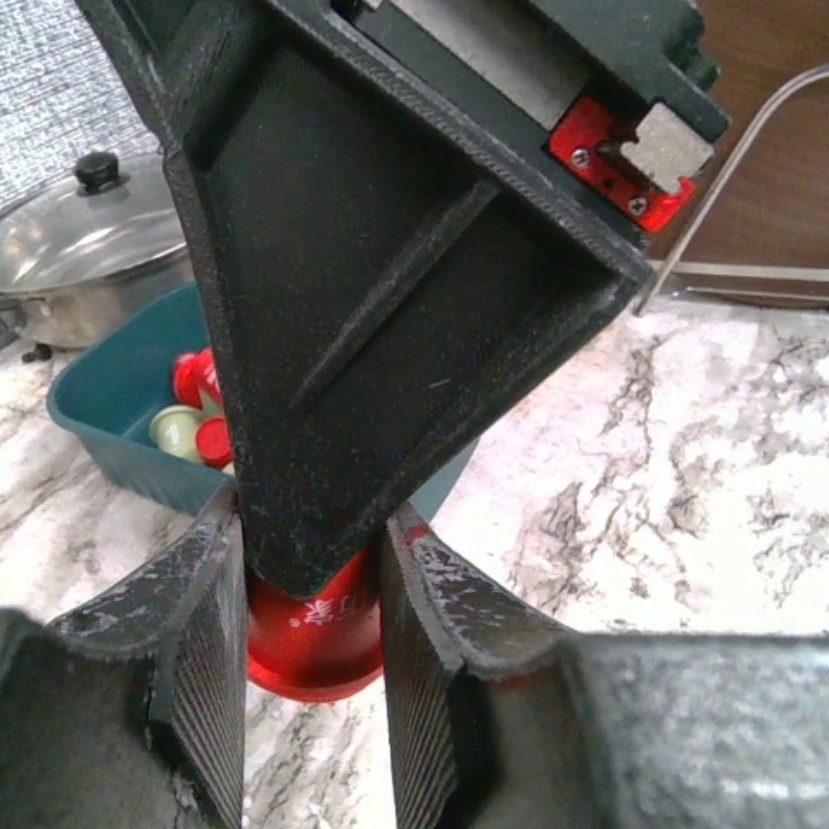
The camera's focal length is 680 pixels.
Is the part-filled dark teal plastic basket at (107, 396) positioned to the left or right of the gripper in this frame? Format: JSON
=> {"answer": "left"}
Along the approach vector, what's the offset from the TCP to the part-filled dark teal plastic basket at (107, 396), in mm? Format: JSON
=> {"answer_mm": 206}
